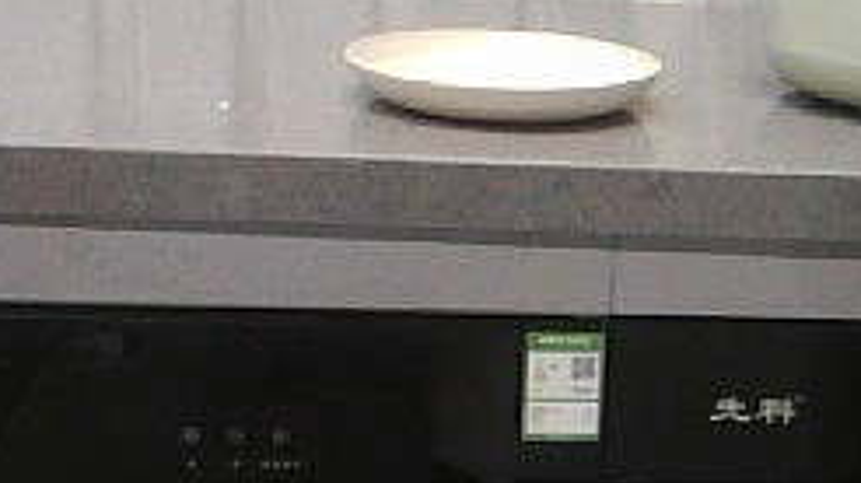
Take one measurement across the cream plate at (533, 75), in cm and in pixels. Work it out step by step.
Real size: about 18.7 cm
Edges: (362, 75), (656, 75)
Size in pixels = 656 - 362 = 294 px
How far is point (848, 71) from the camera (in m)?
1.06
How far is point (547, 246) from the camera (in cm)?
94.4
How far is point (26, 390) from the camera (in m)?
0.94
